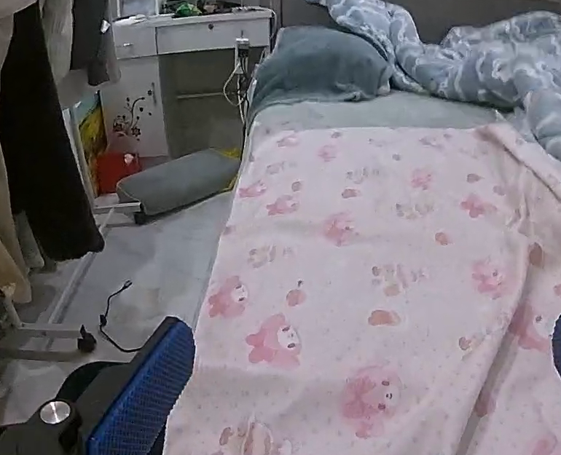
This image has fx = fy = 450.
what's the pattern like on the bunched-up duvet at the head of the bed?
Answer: it's a blue-grey duvet with a pale swirly pattern.
What's the camera depth reading for pixel [224, 200]?
Answer: 169.6 cm
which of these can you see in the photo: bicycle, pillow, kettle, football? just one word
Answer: pillow
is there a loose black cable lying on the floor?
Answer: yes, there's a thin black cable on the floor to the left of the bed.
